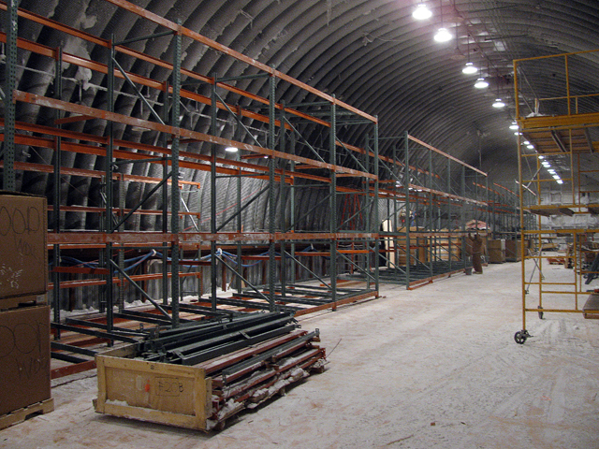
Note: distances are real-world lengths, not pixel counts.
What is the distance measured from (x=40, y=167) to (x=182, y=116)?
426 cm

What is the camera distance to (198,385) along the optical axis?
13.7 ft

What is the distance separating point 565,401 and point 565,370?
4.02 ft

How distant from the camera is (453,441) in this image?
13.2ft

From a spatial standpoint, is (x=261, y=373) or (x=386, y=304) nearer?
(x=261, y=373)

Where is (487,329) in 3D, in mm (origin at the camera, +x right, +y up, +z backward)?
(3351, -1880, -8500)

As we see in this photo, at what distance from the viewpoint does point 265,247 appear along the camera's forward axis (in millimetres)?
14664

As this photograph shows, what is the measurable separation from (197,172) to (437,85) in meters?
13.0

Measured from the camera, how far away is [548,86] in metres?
22.9

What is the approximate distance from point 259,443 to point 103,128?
7828 mm

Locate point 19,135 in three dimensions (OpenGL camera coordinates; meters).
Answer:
(-3.85, 1.23, -6.54)

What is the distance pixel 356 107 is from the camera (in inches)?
700

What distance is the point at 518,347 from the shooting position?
720 centimetres

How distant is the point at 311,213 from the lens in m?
18.4

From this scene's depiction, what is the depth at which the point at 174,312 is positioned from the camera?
695 cm

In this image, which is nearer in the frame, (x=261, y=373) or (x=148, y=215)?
(x=261, y=373)

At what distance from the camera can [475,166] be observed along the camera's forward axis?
38188 mm

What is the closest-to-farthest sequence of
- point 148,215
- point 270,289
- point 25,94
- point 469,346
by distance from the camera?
point 25,94
point 469,346
point 270,289
point 148,215

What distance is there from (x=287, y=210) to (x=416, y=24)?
293 inches

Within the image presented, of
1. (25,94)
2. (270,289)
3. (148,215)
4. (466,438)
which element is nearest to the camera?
(466,438)

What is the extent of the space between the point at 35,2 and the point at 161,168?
502cm

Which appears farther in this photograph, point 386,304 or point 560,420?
point 386,304

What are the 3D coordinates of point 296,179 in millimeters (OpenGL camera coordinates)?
(-118, 1632, -17109)
